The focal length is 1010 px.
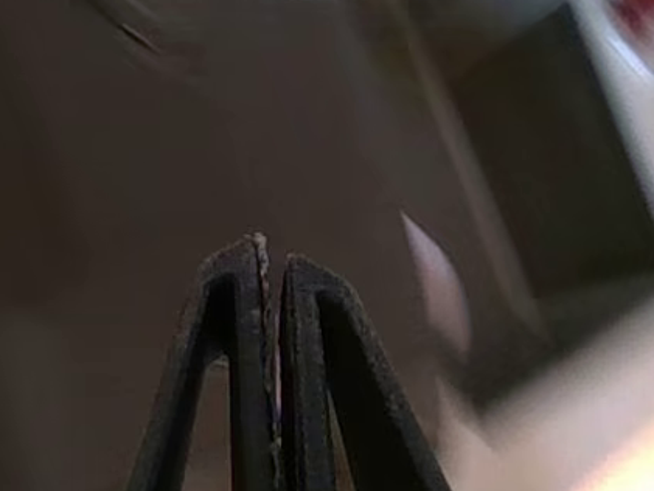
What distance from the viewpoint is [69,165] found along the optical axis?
0.377 meters

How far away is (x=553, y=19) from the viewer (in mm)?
1233

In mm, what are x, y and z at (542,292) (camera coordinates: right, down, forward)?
(225, 53, 1132)

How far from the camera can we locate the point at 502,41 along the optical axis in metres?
1.243

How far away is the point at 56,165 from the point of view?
0.373 meters

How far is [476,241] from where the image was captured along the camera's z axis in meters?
1.138

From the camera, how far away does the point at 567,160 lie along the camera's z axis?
122.8cm

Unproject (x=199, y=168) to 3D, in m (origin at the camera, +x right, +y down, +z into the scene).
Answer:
(-0.053, -0.031, 0.413)

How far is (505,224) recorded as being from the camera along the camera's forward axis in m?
1.197

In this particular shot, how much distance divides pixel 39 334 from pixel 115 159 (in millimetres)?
77

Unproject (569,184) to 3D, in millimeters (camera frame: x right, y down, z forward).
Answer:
(269, -67, 1224)

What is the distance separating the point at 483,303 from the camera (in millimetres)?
1074

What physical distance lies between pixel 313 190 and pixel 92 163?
10.5 cm

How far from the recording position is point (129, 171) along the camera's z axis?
0.392m
